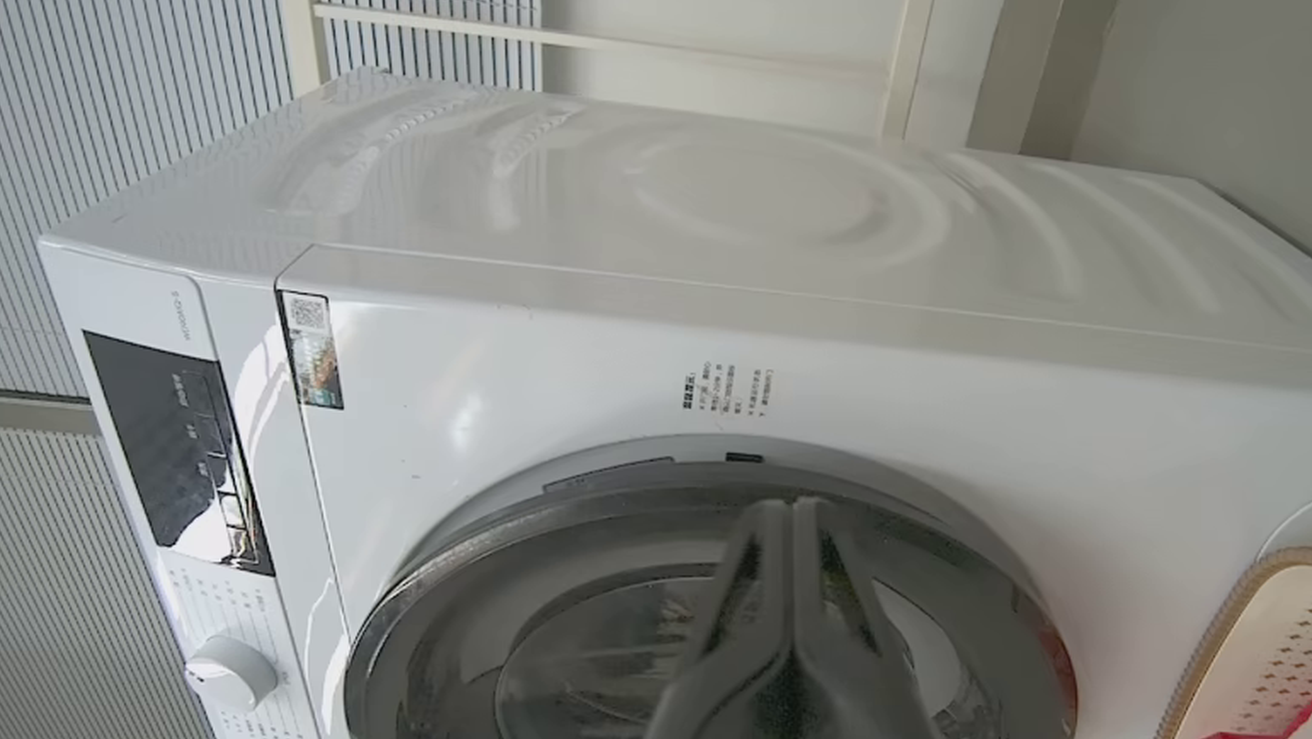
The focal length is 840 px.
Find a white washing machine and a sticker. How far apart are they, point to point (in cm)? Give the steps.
White washing machine: pixel (489, 329), depth ≈ 42.3 cm
Sticker: pixel (308, 329), depth ≈ 42.6 cm
Gap in the image plane ≈ 9.4 cm
Depth gap = 42.6 - 42.3 = 0.3 cm
Distance = √(gap in the image plane² + depth gap²) = √(9.4² + 0.3²) = 9.4 cm
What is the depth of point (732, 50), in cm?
118.3
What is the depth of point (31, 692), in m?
1.87
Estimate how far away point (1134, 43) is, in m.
1.00
